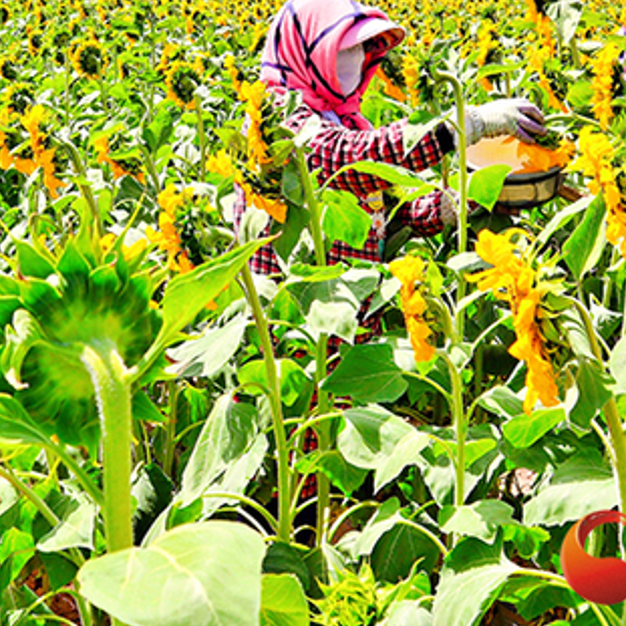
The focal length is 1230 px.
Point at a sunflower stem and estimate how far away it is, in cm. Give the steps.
Location: (272, 407)
Edge pixels: (246, 266), (292, 538)
Apparent span = sqrt((292 - 246)^2 + (538 - 266)^2) = 276 px
Real span ≈ 38.2 cm
Distance from the camera = focal length * real span / apparent span = 1230 * 38.2 / 276 = 170.2 cm
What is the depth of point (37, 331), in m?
0.929
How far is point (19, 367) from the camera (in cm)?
91.8
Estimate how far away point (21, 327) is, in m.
0.928
